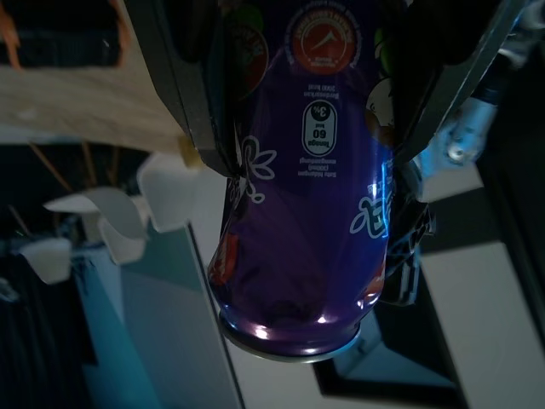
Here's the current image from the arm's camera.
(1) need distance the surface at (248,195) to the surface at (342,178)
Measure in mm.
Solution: 23
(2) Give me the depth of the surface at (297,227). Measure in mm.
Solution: 77
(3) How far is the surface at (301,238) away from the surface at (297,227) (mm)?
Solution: 3
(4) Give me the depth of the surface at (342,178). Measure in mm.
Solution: 76
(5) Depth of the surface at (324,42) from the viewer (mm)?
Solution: 76
